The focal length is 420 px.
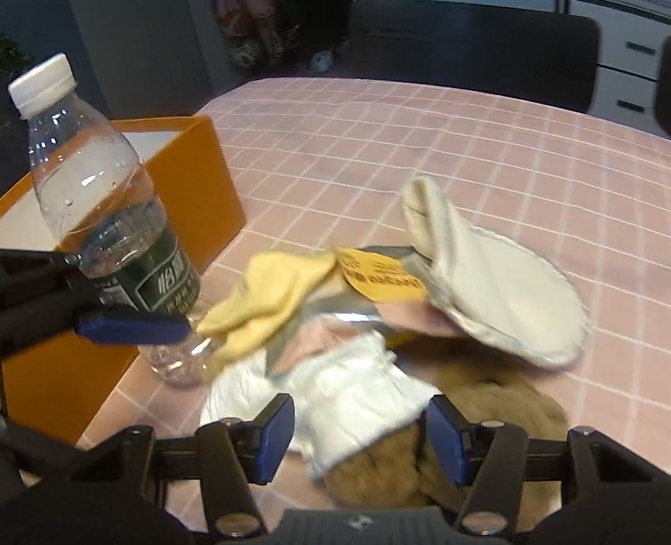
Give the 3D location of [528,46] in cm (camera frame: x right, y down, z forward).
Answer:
(27.5, -34.1, 51.0)

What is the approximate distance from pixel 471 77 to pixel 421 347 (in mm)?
493

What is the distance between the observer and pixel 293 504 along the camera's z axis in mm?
211

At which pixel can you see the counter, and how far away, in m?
[650, 206], 0.329 m

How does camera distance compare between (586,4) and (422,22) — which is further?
(586,4)

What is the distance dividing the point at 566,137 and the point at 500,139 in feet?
0.288

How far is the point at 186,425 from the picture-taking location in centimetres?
25.9

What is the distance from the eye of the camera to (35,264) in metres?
0.154

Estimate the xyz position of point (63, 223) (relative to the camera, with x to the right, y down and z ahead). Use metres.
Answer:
(-0.132, -0.026, 0.174)

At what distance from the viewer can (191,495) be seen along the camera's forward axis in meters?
0.223

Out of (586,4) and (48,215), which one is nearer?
(48,215)

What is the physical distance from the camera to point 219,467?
75 mm

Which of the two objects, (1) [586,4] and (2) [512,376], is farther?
(1) [586,4]

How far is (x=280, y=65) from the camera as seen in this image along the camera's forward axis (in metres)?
2.668

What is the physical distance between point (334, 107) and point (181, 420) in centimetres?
45.5

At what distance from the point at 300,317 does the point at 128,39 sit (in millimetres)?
2434

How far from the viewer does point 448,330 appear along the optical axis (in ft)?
0.679

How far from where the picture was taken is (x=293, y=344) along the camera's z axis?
8.21 inches
